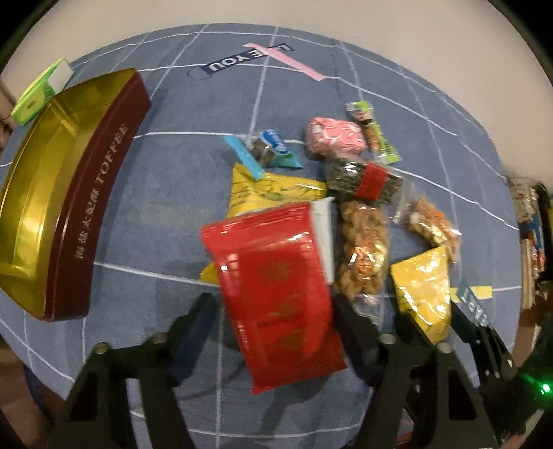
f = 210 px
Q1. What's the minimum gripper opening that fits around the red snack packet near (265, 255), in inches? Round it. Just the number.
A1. 2

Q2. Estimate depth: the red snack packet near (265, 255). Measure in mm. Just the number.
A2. 99

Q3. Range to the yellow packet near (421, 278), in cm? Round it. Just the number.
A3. 15

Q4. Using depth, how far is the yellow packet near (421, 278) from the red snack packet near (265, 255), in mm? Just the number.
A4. 140

